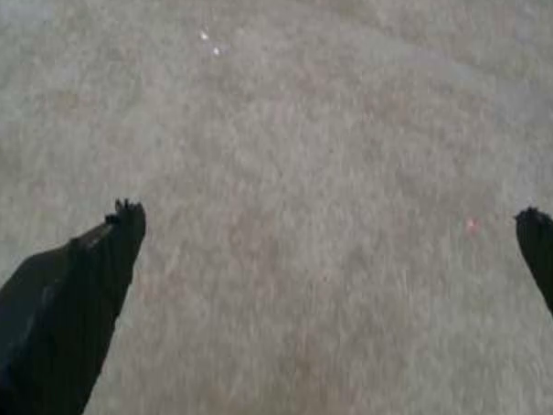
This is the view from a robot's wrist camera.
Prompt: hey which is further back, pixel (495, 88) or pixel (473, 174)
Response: pixel (495, 88)

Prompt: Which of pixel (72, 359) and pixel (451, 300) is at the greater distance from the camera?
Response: pixel (451, 300)

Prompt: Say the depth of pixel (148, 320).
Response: 29.1cm

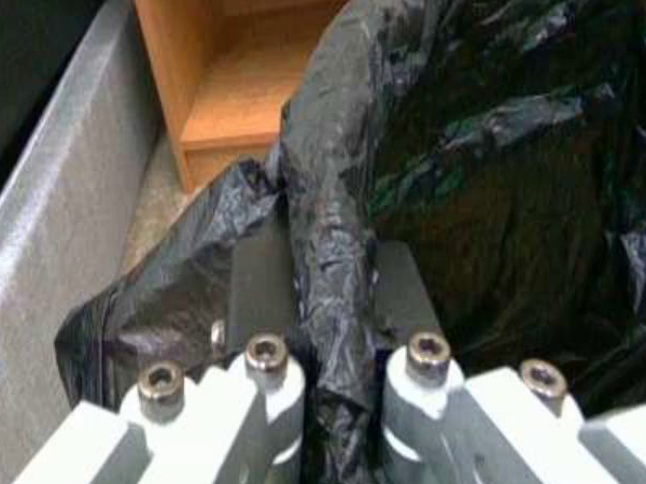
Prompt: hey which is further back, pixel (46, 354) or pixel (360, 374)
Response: pixel (46, 354)

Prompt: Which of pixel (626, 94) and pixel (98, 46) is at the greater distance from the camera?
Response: pixel (98, 46)

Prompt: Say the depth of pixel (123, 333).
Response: 14.4cm

